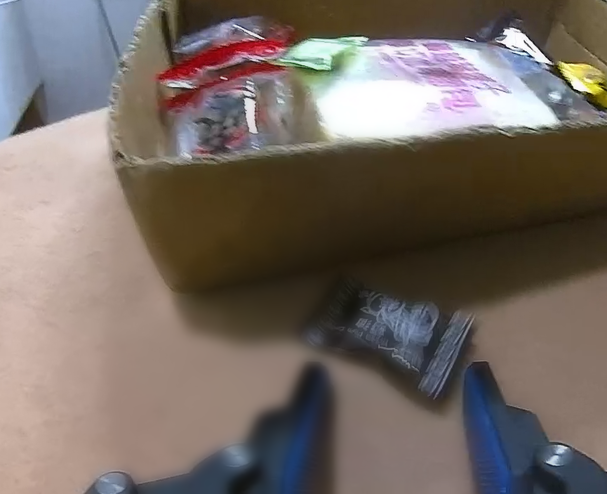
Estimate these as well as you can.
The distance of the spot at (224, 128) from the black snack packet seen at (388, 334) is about 9 cm.
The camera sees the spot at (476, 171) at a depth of 11 cm.
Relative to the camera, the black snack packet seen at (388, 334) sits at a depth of 13 cm.
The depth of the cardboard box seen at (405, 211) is 13 cm.
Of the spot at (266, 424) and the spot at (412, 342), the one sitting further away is the spot at (412, 342).
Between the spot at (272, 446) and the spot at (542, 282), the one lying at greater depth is the spot at (542, 282).
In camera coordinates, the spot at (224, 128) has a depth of 14 cm.
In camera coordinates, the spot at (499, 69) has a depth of 17 cm.
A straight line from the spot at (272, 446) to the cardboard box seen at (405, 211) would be 8 cm long.
